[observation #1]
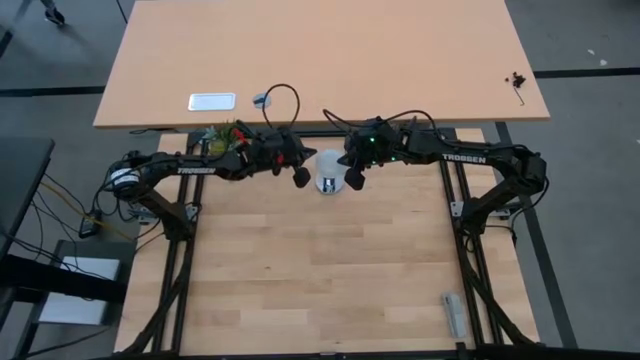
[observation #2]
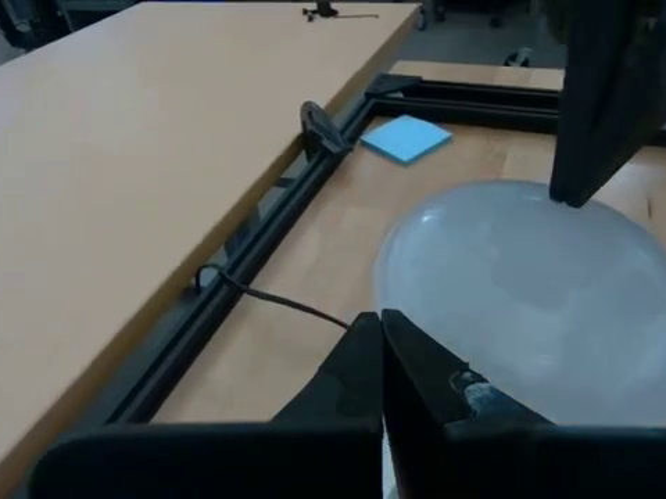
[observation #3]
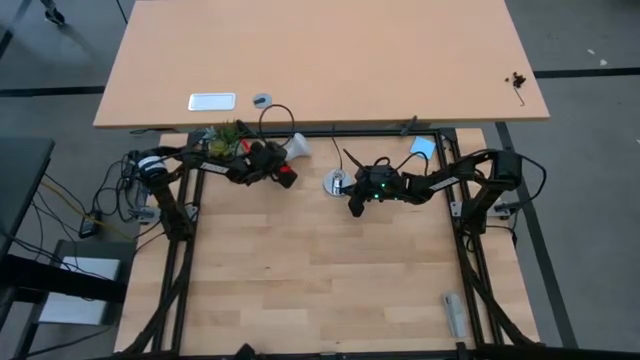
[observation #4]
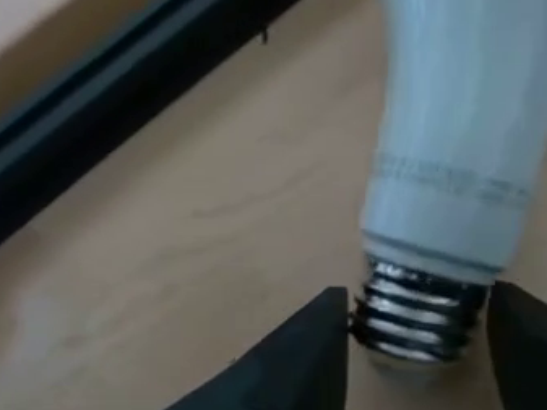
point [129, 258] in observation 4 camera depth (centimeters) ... 14.7
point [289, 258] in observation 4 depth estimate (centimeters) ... 12.9
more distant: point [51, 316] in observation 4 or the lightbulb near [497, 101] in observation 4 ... point [51, 316] in observation 4
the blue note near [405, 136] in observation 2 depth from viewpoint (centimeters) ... 48.9
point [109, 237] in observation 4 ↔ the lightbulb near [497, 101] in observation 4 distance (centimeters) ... 10.8
